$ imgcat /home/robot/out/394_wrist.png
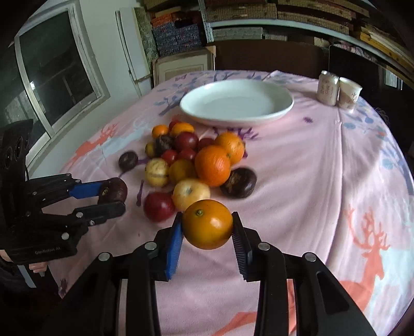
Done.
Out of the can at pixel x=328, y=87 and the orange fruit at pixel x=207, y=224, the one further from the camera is the can.
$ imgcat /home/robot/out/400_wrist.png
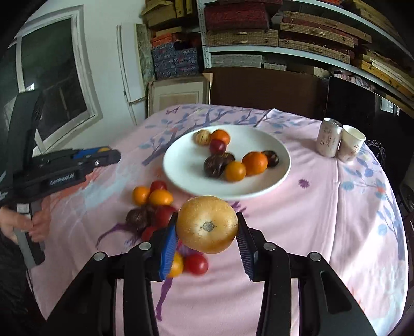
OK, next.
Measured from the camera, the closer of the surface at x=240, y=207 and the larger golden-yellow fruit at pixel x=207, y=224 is the larger golden-yellow fruit at pixel x=207, y=224.
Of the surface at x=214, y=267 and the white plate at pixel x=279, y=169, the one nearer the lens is the surface at x=214, y=267.
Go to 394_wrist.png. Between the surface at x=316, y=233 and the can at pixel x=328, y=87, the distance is 377 mm.
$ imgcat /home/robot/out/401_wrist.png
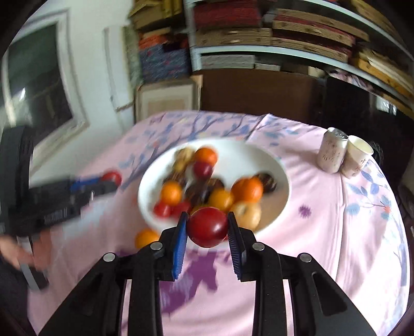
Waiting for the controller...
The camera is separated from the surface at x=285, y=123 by 463 mm.
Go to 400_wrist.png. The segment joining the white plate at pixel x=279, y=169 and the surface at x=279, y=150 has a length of 59 mm.
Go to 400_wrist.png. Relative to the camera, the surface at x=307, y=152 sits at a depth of 340 mm.
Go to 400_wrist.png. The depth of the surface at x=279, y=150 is 312 mm.
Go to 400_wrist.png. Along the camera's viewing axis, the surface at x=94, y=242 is 208 mm out.
